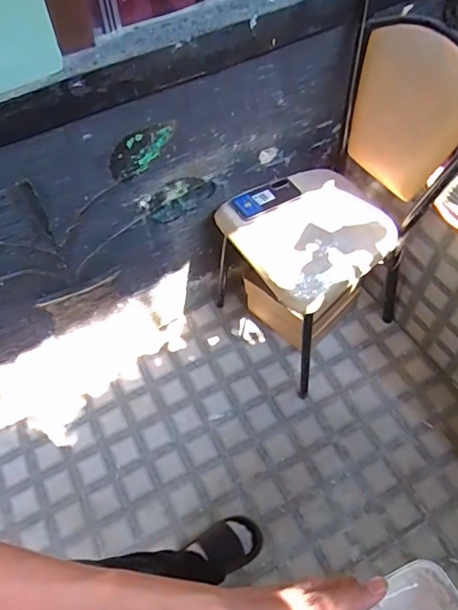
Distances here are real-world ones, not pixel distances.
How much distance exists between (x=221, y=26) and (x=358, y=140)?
0.432 metres

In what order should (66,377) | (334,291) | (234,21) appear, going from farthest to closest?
(66,377)
(334,291)
(234,21)

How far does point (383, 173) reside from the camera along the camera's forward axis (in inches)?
45.84

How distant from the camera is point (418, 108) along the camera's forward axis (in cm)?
97.1

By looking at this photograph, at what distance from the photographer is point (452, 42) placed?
2.849 feet

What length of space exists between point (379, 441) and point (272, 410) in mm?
318

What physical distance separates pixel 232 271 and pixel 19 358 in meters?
0.692

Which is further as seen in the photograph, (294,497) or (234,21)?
(294,497)

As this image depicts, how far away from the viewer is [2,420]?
150.8cm

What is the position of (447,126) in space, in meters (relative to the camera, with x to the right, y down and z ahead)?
(0.426, -0.348, 0.950)

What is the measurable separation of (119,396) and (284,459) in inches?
21.23

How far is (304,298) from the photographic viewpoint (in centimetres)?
109.2

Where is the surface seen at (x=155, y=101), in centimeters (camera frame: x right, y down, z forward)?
(-14.5, -40.1, 96.0)

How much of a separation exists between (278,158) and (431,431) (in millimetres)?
882

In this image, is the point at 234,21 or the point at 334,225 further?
the point at 334,225

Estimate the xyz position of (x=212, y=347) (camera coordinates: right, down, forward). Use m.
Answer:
(-0.053, 0.139, 1.590)

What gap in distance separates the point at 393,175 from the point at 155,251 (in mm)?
641

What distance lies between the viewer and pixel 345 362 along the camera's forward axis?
5.023ft

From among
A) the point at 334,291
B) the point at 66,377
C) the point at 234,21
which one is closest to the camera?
the point at 234,21

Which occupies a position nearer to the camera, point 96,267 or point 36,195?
point 36,195

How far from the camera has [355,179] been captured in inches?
53.62

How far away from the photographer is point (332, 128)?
4.201 ft

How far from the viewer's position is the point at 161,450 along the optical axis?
1423 mm
